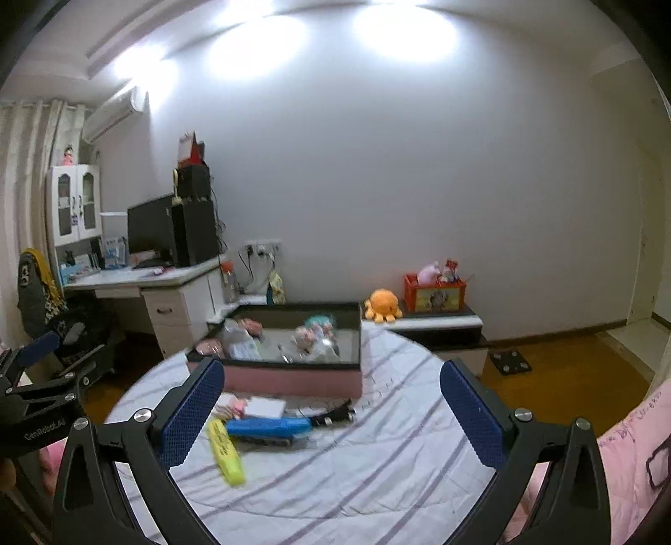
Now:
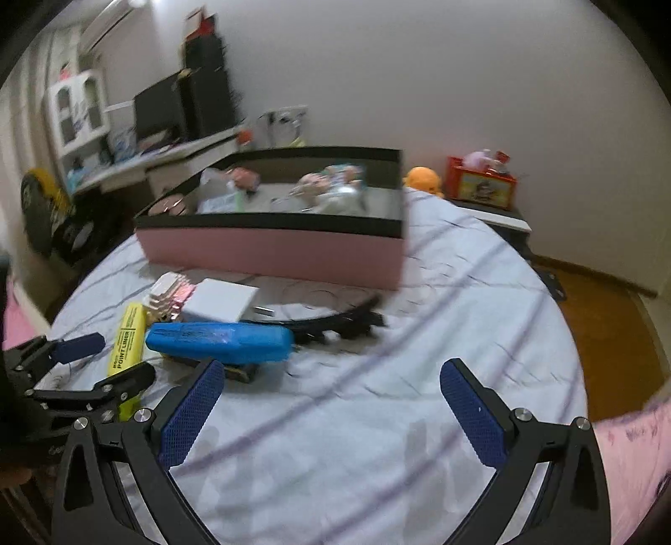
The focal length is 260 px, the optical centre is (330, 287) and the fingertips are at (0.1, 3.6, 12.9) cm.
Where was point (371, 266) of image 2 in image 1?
[345, 386]
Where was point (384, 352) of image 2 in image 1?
[356, 425]
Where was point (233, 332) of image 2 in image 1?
[281, 422]
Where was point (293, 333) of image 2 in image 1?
[311, 421]
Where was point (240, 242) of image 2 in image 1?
[271, 377]
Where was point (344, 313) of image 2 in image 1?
[332, 411]
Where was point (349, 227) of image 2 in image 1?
[332, 369]
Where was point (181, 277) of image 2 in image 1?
[232, 395]
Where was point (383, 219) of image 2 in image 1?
[349, 364]
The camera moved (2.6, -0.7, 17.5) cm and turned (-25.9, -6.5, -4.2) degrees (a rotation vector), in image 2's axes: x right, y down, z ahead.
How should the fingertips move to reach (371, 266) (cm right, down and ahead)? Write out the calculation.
Match in image 1: (345, 386)
Lens distortion: small
With the camera's turn undone = (345, 386) rotated by (25.9, 6.5, 4.2) degrees = (371, 266)
Shift in x = 371 - 371 = 0 px, too small to triangulate
Depth ≈ 18.5 cm
Right of the camera = (x - centre x) × depth / focal length = (371 - 330) × 18.5 / 260 = 2.9 cm
Down from the camera = (y - centre y) × depth / focal length = (266 - 287) × 18.5 / 260 = -1.5 cm
Offset = (right, down, depth) - fingertips = (2.9, -1.5, 18.5) - (0.1, 3.6, 12.9) = (2.8, -5.1, 5.6) cm
Is that point where the fingertips would close? no
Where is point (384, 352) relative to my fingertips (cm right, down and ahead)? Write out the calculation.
Match in image 1: (356, 425)
Lens distortion: too large to triangulate
Depth ≈ 15.4 cm
Right of the camera ≈ 3.3 cm
Down from the camera ≈ 4.0 cm
Offset = (right, down, depth) - fingertips = (3.3, 4.0, 15.4) - (0.1, 3.6, 12.9) = (3.2, 0.4, 2.5) cm
Is that point where the fingertips would close? no
